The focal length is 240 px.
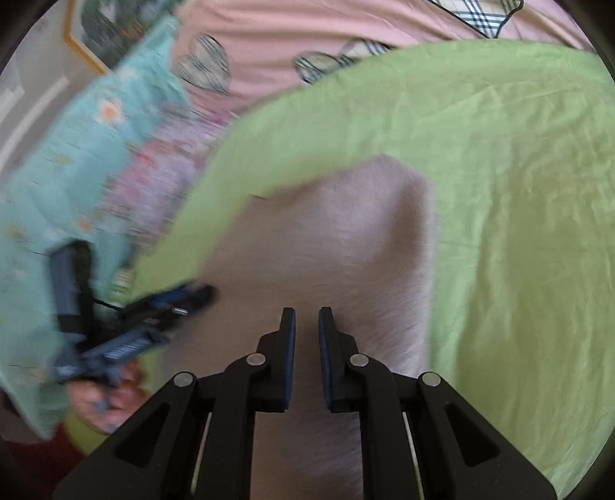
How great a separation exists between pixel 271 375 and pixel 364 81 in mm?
403

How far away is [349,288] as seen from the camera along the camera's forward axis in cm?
13.0

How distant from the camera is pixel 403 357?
0.313 feet

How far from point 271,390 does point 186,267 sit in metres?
0.339

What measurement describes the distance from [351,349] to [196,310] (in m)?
0.146

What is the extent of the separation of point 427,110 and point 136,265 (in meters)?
0.685

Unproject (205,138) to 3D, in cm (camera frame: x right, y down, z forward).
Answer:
(-27.8, -31.9, 56.0)

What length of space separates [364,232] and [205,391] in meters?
0.122

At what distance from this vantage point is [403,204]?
0.141 metres

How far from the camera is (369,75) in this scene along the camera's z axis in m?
0.294

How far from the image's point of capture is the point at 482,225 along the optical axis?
5.86 inches

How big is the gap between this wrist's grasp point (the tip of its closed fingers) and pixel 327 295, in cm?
1.8

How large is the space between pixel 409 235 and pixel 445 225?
0.067 m

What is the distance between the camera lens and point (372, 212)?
0.482 ft

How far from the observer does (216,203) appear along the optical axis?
0.401 m

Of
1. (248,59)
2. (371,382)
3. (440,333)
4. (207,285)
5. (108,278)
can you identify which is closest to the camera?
(371,382)

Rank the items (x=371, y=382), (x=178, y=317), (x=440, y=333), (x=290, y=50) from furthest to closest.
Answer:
(x=290, y=50), (x=178, y=317), (x=440, y=333), (x=371, y=382)

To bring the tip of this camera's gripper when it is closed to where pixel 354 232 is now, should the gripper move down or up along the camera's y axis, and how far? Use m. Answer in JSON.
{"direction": "up", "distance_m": 0.049}

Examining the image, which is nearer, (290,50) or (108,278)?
(290,50)

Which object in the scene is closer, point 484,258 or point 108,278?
point 484,258

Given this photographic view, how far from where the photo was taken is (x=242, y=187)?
368 millimetres

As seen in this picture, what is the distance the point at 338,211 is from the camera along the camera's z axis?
0.512 feet

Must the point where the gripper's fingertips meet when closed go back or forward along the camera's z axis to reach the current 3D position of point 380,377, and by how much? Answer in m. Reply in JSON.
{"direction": "back", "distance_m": 0.062}

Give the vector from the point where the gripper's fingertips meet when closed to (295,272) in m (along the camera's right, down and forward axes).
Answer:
(-0.007, -0.024, 0.025)

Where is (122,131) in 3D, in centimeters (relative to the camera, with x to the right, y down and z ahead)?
(-51.5, -34.2, 44.8)

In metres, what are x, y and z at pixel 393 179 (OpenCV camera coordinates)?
(0.061, -0.051, 0.149)
